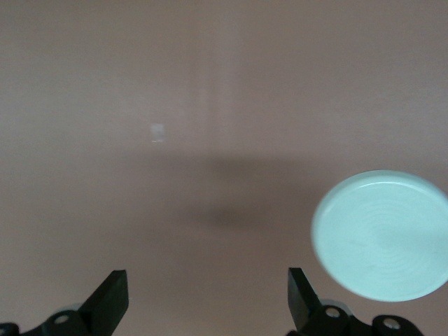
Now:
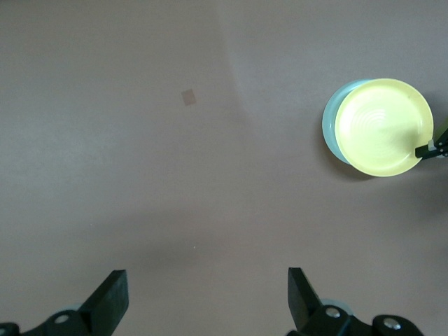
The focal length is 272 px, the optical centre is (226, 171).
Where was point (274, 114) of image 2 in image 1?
[248, 183]
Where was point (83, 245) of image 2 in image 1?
[33, 249]
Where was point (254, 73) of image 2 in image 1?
[237, 122]
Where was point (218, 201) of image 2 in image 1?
[160, 261]
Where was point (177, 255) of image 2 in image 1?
hidden
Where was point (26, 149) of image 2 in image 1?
[4, 140]
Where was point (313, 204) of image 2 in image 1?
[269, 311]
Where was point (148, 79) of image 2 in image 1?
[118, 99]
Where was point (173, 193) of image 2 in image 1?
[118, 233]
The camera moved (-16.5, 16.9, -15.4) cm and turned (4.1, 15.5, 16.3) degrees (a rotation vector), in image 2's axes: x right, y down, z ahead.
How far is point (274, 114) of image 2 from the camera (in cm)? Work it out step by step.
Match in image 1: (248, 183)
Lens distortion: small
Corrected for the turn = (248, 183) rotated by (-4.1, -15.5, -16.3) degrees = (180, 207)
Shift in x = 180 - 274 = -94 px
Pixels from centre = 180 - 226 = -46 px
Depth = (focal length * move right - pixels from centre * move ahead) / shift = (272 * (-16.5) - (-46) * (-15.4)) / (-94) = (-4488 - 708.4) / (-94) = -5196.4 / (-94) = 55.3 cm
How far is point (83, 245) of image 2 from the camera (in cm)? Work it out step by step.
Match in image 1: (33, 249)
Lens distortion: small
Corrected for the turn = (33, 249) rotated by (-4.1, -15.5, -16.3) degrees = (-71, 376)
Shift in x = -71 - 83 = -154 px
Pixels from centre = -71 - 226 = -297 px
Depth = (focal length * move right - pixels from centre * move ahead) / shift = (272 * (-16.5) - (-297) * (-15.4)) / (-154) = (-4488 - 4573.8) / (-154) = -9061.8 / (-154) = 58.8 cm
